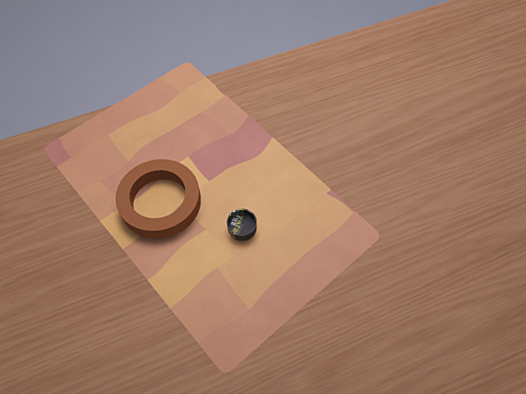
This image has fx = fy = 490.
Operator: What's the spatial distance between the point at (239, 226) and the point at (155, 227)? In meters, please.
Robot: 0.11 metres
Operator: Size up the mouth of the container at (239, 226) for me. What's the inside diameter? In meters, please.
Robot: 0.04 metres
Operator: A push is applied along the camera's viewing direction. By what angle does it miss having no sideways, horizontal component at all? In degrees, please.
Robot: 30°
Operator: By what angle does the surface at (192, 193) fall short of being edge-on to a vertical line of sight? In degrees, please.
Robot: 90°
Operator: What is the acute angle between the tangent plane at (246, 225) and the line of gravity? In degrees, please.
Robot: 90°
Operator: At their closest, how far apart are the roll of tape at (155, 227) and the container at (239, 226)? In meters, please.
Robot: 0.05 metres
